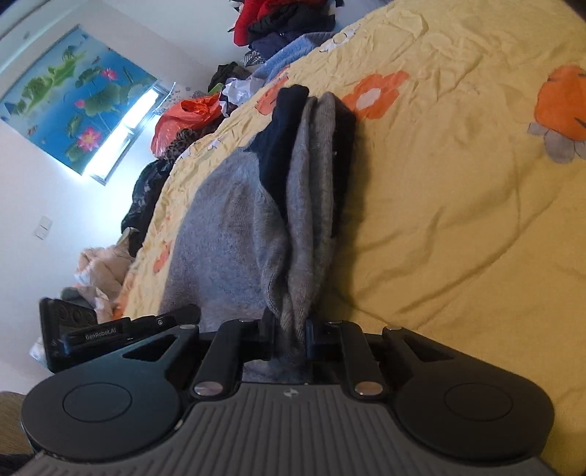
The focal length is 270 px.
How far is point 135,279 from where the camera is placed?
2.025 feet

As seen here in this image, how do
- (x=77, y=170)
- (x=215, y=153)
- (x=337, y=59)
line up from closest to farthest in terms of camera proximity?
(x=337, y=59), (x=215, y=153), (x=77, y=170)

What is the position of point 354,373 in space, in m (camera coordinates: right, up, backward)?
(0.016, -0.032, -0.062)

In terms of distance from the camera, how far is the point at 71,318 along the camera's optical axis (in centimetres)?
21.4

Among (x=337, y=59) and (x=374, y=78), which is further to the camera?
(x=337, y=59)

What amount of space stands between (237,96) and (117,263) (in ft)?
2.28

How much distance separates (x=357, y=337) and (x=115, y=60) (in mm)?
3009

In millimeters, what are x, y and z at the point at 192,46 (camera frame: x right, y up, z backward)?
(-1017, 2078, -2156)

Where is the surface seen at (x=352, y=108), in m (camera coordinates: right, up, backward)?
(0.064, 0.141, -0.251)

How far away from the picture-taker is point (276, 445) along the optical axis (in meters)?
0.04

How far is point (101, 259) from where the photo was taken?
784 mm

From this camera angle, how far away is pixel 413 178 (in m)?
0.15

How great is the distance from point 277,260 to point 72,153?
7.888 ft

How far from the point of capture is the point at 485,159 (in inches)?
4.56

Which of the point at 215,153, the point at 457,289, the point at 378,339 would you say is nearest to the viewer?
the point at 378,339

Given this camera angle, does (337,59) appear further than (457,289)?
Yes

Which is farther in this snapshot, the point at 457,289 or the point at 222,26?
the point at 222,26

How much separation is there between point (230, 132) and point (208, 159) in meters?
0.10

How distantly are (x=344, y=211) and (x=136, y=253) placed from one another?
0.78 m

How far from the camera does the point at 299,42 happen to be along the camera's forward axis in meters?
0.67

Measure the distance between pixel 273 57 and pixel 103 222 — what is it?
1827 mm

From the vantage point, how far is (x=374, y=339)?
83mm

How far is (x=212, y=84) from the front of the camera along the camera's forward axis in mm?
2258
